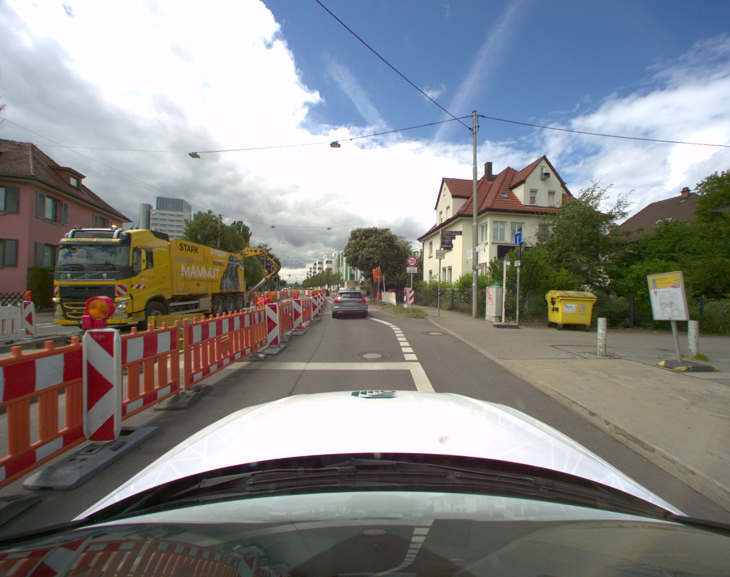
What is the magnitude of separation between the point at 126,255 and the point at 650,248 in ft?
108

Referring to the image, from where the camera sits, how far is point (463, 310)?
1549 centimetres

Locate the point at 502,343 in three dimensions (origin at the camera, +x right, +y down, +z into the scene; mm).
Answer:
(3444, 1451, 7109)

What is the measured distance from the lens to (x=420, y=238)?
31.5 m

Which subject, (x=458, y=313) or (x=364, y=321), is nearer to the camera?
(x=364, y=321)

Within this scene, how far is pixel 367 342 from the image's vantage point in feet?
25.2

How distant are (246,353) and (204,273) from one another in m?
9.97

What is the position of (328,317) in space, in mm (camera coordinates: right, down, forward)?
(-2218, 1594, 14526)

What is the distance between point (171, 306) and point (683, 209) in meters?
42.9

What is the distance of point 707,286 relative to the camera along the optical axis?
1747cm

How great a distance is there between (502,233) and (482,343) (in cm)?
1686

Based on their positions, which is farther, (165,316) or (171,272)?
(171,272)

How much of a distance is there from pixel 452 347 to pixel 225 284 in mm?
13742

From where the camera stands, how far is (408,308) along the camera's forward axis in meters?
16.7

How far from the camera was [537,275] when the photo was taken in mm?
11258

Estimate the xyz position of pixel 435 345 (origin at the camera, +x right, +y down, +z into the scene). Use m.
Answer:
(1.69, 1.51, 7.09)

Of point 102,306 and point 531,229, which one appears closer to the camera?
point 102,306

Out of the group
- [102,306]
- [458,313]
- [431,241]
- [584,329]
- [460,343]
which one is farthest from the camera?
[431,241]

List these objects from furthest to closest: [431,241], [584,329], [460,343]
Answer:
[431,241], [584,329], [460,343]

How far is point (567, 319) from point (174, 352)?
11573 mm

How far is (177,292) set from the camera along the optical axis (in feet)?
38.2

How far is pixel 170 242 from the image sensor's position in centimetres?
1188

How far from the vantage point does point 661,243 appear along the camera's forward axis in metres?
19.7
